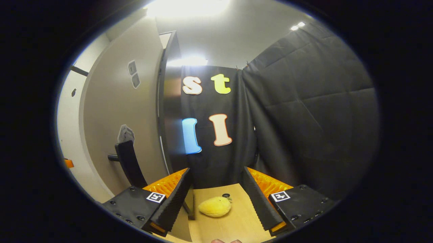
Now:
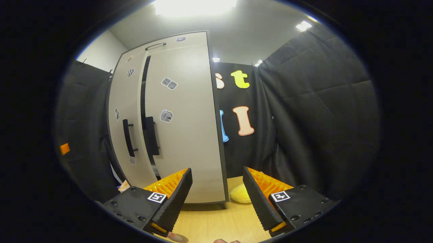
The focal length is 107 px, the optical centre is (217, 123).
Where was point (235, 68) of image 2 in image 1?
[217, 72]
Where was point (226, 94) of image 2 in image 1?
[204, 100]
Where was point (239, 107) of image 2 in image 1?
[216, 115]
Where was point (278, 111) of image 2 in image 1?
[260, 119]
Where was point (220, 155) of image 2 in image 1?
hidden
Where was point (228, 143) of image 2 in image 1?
[202, 154]
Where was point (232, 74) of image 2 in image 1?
[212, 78]
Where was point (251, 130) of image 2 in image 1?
[229, 140]
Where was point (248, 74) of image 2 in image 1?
[231, 78]
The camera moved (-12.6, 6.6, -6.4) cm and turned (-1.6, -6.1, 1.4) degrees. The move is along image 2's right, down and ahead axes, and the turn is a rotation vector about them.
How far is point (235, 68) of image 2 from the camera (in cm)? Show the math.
Same point in image 1: (217, 72)
Lens distortion: too large to triangulate
Depth ≈ 115.0 cm
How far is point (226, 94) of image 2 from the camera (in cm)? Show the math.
Same point in image 1: (204, 100)
Lens distortion: too large to triangulate
Depth ≈ 102.3 cm
